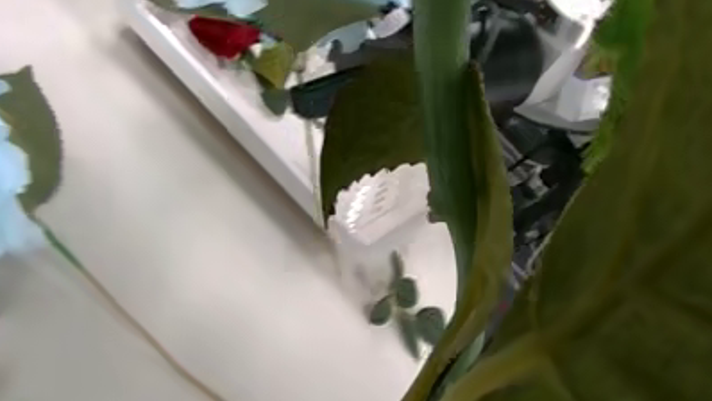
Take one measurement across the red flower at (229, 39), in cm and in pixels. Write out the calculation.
Actual size ≈ 6.2 cm
Edges: (192, 33), (251, 44)
Size in the image = √((251 − 192)² + (44 − 33)²) = 60 px
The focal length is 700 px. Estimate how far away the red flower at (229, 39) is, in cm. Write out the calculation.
Distance from the camera = focal length × actual size ÷ size in the image = 700 × 6.2 ÷ 60 = 72.3 cm
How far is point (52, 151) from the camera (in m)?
0.508
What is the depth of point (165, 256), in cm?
54.5
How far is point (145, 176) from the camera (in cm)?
57.6
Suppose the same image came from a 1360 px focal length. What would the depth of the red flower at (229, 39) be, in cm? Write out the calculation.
Distance from the camera = focal length × actual size ÷ size in the image = 1360 × 6.2 ÷ 60 = 140.5 cm
